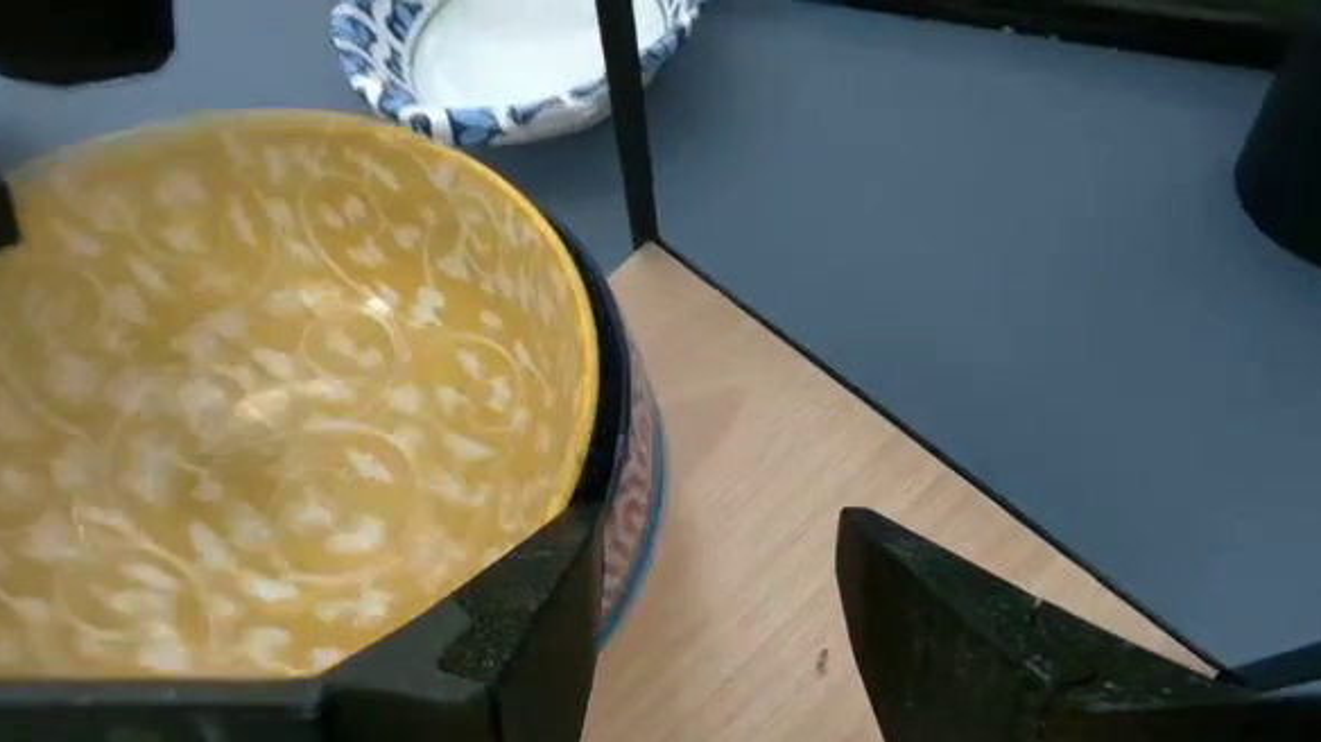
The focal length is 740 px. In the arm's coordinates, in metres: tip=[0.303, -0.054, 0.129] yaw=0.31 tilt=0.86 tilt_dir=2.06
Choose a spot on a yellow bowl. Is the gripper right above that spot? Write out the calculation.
Yellow bowl: at (263, 369)
Where the gripper would land: (770, 645)
Gap right in the image ≈ -0.098 m
Gap up in the image ≈ 0.045 m
Image right, in the arm's axes = (cos(yaw), sin(yaw)) = (cos(0.31), sin(0.31)) = (0.952, 0.305)
Image up, in the arm's axes = (-sin(yaw), cos(yaw)) = (-0.305, 0.952)
Move = gap right × image right + gap up × image up = -0.098 × (0.952, 0.305) + 0.045 × (-0.305, 0.952) = (-0.107, 0.013) m
New position = tip + move = (0.303, -0.054) + (-0.107, 0.013) = (0.196, -0.041) m
Length of the move = √((-0.107)² + 0.013²) = 0.108 m
Lined up (within 0.02 m)? 0.108 ≥ 0.02, so no
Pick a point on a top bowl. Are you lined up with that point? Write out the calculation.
Top bowl: at (478, 71)
Where the gripper would land: (770, 645)
Gap right in the image ≈ -0.126 m
Gap up in the image ≈ 0.282 m
Image right, in the arm's axes = (cos(yaw), sin(yaw)) = (cos(0.31), sin(0.31)) = (0.952, 0.305)
Image up, in the arm's axes = (-sin(yaw), cos(yaw)) = (-0.305, 0.952)
Move = gap right × image right + gap up × image up = -0.126 × (0.952, 0.305) + 0.282 × (-0.305, 0.952) = (-0.206, 0.230) m
New position = tip + move = (0.303, -0.054) + (-0.206, 0.230) = (0.097, 0.176) m
Length of the move = √((-0.206)² + 0.230²) = 0.309 m
Lined up (within 0.02 m)? 0.309 ≥ 0.02, so no
